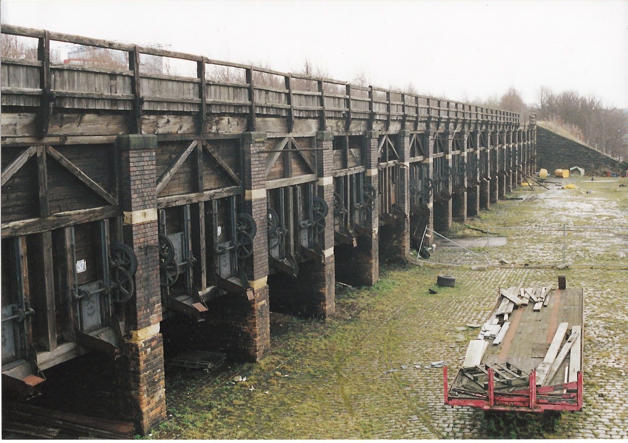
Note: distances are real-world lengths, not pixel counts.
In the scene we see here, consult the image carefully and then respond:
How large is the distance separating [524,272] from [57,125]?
1727 cm

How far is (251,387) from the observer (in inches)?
466

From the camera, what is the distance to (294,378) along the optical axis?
12.3 m

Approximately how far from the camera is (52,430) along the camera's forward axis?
951 centimetres

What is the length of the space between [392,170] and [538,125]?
51305 millimetres

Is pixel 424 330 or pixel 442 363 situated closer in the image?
pixel 442 363

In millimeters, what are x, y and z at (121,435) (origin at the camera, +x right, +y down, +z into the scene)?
(-2939, 3270, 9492)

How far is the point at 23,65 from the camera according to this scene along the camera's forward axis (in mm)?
7715

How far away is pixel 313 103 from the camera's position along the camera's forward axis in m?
15.6

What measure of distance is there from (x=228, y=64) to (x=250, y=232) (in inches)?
133

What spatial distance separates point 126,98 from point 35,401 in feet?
17.7

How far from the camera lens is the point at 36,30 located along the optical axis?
7859 millimetres

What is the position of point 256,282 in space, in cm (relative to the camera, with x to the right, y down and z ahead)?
(-120, 127, 1298)

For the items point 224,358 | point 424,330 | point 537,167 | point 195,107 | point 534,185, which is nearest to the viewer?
point 195,107

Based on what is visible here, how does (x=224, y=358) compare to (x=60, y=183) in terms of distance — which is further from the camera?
(x=224, y=358)

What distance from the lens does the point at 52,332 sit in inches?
334

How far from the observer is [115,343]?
9.47 m

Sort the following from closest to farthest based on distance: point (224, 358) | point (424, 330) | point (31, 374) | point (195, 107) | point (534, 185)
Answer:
point (31, 374) → point (195, 107) → point (224, 358) → point (424, 330) → point (534, 185)

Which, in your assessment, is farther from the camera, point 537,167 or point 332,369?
point 537,167

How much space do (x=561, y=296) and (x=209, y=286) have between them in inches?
322

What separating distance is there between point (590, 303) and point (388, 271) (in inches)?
268

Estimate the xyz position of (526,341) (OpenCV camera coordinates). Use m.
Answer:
(3.89, 2.21, 11.40)

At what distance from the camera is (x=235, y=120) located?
1234cm
